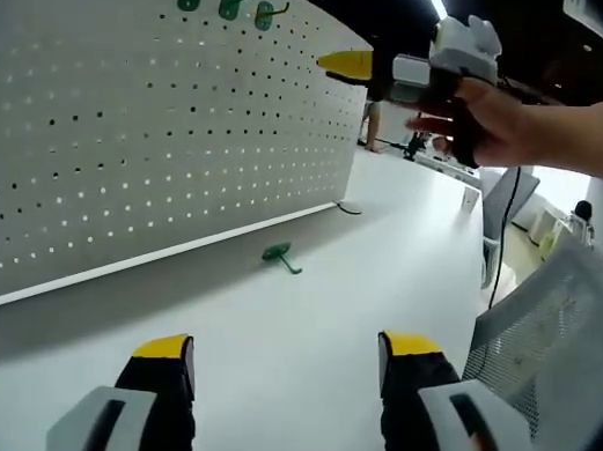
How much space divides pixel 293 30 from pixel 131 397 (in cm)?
39.3

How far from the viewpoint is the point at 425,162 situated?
315.6 cm

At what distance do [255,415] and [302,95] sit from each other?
0.392 m

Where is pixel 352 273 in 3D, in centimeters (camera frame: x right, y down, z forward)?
(7.0, 6.6, 32.7)

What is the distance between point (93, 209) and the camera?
18.4cm

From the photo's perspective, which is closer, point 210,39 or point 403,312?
point 210,39

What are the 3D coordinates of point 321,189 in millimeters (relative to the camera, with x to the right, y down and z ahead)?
(39, -72, 480)

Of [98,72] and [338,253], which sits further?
[338,253]

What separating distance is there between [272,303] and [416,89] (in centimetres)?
25.8

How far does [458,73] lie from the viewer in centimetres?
15.2

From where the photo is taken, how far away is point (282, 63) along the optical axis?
0.280 meters

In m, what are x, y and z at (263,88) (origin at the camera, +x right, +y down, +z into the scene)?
(-0.047, -0.178, 0.280)

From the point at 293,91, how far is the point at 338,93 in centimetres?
11.7

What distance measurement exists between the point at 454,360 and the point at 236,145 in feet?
1.214

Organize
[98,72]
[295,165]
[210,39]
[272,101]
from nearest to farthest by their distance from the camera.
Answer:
[98,72], [210,39], [272,101], [295,165]

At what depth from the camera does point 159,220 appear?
9.97 inches

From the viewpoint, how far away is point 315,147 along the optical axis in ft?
1.354

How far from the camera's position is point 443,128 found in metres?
0.219

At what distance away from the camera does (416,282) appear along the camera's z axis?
12.97 inches

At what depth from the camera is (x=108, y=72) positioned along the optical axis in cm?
13.7

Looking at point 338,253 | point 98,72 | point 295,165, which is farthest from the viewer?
point 295,165

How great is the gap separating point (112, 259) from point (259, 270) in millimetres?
184
